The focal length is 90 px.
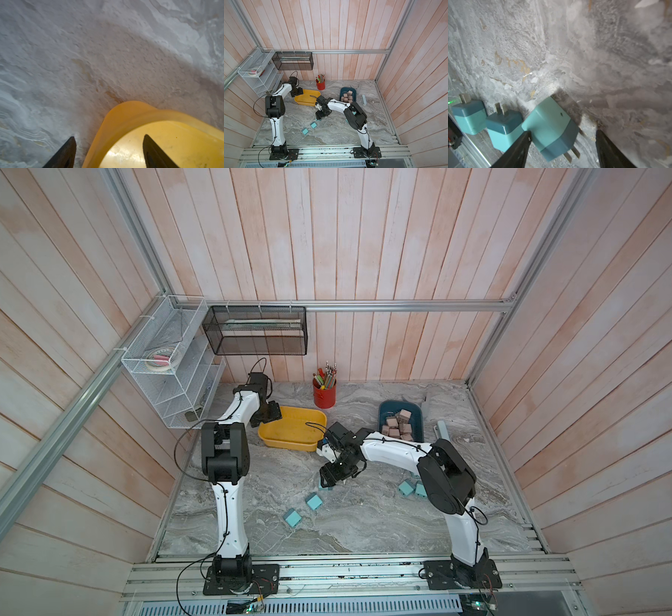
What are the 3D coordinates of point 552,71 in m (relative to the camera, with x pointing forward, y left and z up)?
(0.099, 0.008, 0.012)

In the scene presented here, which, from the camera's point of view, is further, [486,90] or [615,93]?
[486,90]

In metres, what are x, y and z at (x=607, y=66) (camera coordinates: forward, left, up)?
(0.077, -0.040, 0.014)

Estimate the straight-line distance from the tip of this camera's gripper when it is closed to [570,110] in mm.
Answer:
25

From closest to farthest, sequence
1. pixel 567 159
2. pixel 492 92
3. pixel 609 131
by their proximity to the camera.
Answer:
pixel 609 131
pixel 567 159
pixel 492 92

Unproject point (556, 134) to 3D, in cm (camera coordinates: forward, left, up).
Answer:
(8.2, 0.3, -4.1)

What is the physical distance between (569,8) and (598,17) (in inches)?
0.98

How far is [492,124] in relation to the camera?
11.7 centimetres

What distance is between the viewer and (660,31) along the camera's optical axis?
59 mm

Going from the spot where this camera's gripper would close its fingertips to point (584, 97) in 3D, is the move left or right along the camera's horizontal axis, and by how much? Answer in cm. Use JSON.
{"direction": "right", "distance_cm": 1.8}

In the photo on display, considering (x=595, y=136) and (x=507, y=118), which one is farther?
(x=507, y=118)

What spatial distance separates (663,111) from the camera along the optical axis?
2.70 inches

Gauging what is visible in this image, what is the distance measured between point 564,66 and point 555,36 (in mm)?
27

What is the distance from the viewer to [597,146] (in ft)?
0.296

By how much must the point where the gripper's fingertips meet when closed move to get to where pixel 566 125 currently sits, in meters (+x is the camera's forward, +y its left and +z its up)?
(-0.005, -0.001, 0.012)

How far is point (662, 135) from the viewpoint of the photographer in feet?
0.237

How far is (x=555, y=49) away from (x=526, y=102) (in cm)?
7.3

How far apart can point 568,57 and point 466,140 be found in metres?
0.300

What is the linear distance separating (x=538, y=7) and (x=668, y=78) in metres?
0.119

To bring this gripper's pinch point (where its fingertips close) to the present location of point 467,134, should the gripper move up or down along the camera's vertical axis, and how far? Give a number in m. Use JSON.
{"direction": "down", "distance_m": 0.054}

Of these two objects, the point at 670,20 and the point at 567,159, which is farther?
the point at 567,159

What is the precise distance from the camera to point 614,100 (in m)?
0.081

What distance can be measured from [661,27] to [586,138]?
107 millimetres

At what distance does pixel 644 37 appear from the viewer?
0.208 feet

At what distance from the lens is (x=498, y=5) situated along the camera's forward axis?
107 millimetres

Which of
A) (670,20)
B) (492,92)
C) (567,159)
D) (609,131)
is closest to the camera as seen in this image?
(670,20)

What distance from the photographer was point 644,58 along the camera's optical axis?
0.216 ft
